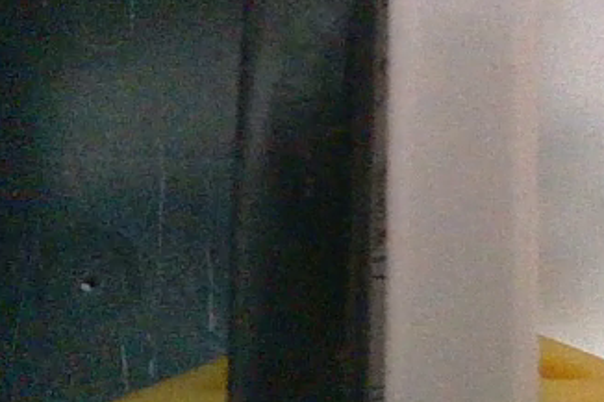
Suppose the robot wants the white bin at [460, 119] to leave its view as fast as possible. Should it rotate the camera right or left?
Left
Is a small rightward camera yaw a good way to centre the white bin at [460, 119]?
Yes
